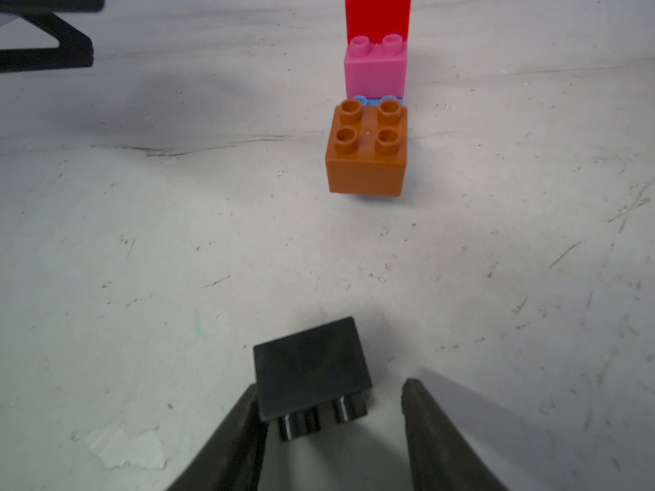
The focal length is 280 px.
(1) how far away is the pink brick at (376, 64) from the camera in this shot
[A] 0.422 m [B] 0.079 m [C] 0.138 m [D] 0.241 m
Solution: [C]
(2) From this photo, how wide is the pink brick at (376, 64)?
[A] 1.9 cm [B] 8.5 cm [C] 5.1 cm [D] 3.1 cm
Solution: [D]
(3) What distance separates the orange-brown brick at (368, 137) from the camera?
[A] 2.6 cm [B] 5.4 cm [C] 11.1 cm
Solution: [C]
